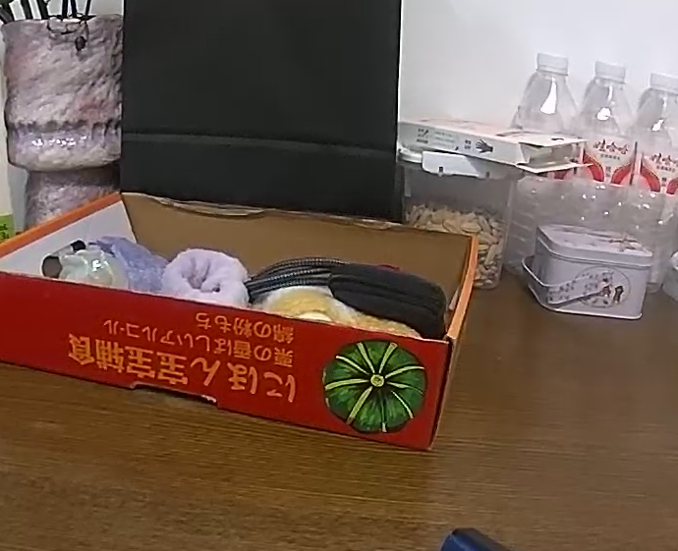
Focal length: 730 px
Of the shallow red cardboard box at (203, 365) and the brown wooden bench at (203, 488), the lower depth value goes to the brown wooden bench.
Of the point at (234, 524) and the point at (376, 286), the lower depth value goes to the point at (234, 524).
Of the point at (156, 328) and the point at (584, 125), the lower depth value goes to the point at (156, 328).
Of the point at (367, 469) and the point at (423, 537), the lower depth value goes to the point at (423, 537).
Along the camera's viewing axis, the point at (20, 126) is sixty-three centimetres out.
